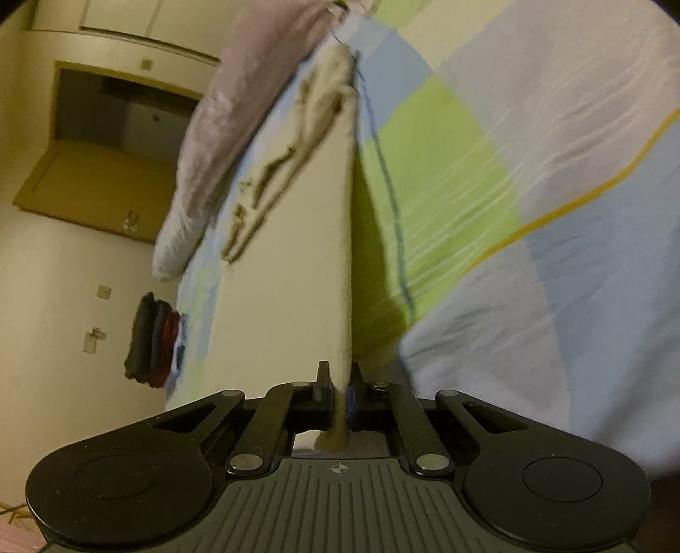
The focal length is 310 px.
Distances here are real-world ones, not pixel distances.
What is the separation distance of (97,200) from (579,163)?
2.625 meters

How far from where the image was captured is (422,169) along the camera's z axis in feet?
0.583

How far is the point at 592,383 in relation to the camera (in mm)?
70

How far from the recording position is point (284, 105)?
22.78 inches

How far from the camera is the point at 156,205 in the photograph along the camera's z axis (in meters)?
2.100

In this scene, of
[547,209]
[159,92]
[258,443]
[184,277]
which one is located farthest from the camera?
[159,92]

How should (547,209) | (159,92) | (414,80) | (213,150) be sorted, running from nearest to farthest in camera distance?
1. (547,209)
2. (414,80)
3. (213,150)
4. (159,92)

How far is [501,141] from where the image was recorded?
127 millimetres

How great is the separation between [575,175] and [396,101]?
0.185 m

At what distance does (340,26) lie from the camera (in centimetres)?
43.1

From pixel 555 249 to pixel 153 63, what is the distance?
2523 millimetres

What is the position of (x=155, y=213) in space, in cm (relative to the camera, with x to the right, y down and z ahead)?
(-137.9, -58.4, 207.2)

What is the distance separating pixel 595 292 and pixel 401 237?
117 millimetres

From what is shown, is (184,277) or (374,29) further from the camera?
(184,277)

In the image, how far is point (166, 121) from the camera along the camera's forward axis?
2843 millimetres

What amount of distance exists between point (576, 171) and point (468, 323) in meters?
0.078

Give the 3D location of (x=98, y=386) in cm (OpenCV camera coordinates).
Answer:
(-141.7, 58.2, 141.9)

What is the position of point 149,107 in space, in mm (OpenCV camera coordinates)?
(-2121, -2077, 2678)

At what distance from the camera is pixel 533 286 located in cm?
9.9

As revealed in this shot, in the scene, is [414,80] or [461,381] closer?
[461,381]

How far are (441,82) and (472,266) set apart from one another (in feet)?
0.491

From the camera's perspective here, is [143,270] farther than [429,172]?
Yes

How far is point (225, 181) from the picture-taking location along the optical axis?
89.0cm
